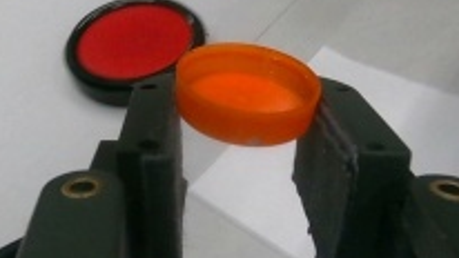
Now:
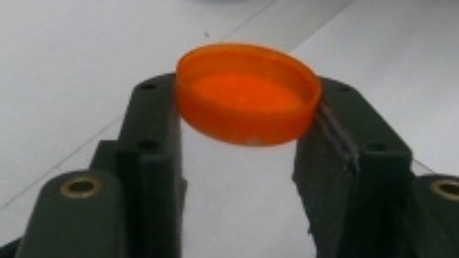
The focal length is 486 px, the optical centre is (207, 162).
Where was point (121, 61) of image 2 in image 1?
[28, 199]
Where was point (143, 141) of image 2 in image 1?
on the gripper
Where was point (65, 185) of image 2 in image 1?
on the gripper
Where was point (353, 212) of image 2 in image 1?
on the gripper
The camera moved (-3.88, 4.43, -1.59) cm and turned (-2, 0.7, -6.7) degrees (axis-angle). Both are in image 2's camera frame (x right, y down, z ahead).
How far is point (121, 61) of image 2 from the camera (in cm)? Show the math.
In image 1: (28, 199)
Lens distortion: small
With the camera's turn undone = (28, 199) rotated by (2, -0.7, 6.7) degrees = (19, 161)
Disparity in x = 19 − 121 = -102 px
Pixels from centre = 19 − 207 = -188 px
Depth = (focal length × move right − pixels from centre × move ahead) / disparity = (486 × (-3.88) − (-188) × (-1.59)) / (-102) = (-1885.68 − 298.92) / (-102) = -2184.6 / (-102) = 21.4 cm
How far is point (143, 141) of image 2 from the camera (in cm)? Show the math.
In image 1: it moves with the camera, so can't triangulate
Depth by eye ≈ 8.5 cm
